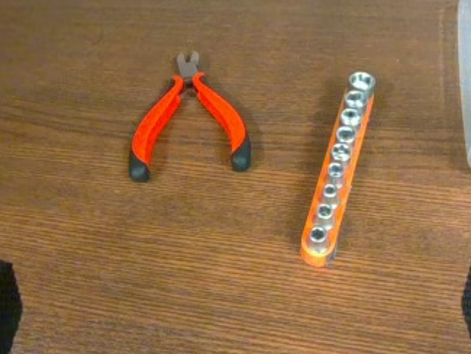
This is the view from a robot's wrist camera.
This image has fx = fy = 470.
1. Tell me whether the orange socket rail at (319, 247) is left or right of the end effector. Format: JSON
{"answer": "right"}
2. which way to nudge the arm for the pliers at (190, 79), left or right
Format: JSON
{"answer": "left"}
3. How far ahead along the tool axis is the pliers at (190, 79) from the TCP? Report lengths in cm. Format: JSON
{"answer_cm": 22.9}
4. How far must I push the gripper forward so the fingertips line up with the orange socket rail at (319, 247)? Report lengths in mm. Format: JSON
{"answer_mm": 106}
